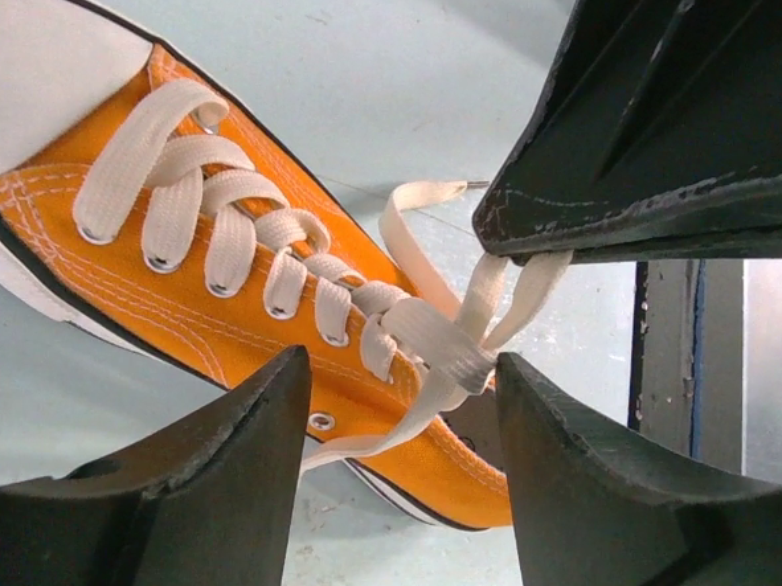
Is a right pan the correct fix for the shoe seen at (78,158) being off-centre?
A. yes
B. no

B.

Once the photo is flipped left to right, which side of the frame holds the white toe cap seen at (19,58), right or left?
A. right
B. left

A.

